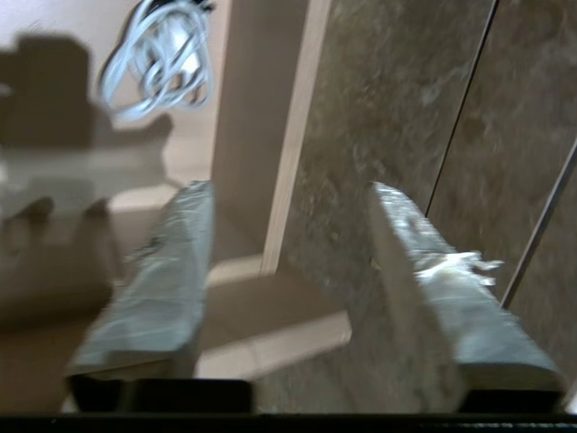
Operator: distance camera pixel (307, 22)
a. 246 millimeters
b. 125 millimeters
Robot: a
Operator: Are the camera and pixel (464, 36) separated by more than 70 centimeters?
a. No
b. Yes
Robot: a
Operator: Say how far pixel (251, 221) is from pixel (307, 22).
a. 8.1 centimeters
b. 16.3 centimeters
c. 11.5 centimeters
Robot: b
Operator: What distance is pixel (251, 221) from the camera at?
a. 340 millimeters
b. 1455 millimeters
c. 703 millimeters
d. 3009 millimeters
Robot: a
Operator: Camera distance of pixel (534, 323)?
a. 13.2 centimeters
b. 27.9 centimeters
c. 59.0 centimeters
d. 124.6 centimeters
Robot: b
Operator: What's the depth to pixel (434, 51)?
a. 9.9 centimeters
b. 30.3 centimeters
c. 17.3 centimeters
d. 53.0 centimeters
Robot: b
